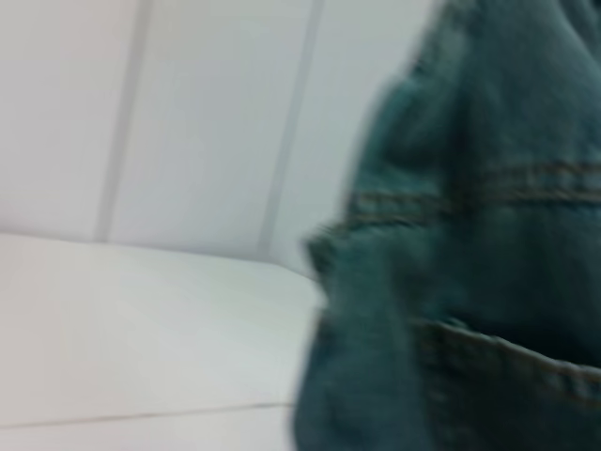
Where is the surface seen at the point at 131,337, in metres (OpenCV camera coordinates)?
(-0.160, 0.106, 0.565)

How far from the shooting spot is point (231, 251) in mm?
1179

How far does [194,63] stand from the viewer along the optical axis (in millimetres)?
1017

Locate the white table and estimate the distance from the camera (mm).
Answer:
(132, 339), 559 mm

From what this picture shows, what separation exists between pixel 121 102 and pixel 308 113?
432 mm

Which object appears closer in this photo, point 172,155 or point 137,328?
point 137,328

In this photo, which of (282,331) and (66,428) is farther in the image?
(282,331)

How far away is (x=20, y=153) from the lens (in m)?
0.86

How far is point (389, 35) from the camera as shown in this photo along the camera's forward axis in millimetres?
1113

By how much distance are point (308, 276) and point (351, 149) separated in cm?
27.8

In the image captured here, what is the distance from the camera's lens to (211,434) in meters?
0.41

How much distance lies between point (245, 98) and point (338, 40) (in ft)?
0.81

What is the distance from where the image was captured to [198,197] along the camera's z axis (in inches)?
42.98

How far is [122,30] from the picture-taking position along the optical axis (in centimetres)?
91.8

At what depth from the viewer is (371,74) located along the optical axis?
44.59 inches

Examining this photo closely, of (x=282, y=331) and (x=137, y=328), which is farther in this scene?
(x=282, y=331)

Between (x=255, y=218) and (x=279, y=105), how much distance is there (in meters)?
0.24

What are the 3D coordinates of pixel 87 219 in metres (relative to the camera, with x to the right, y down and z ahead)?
(-0.342, -0.017, 0.952)
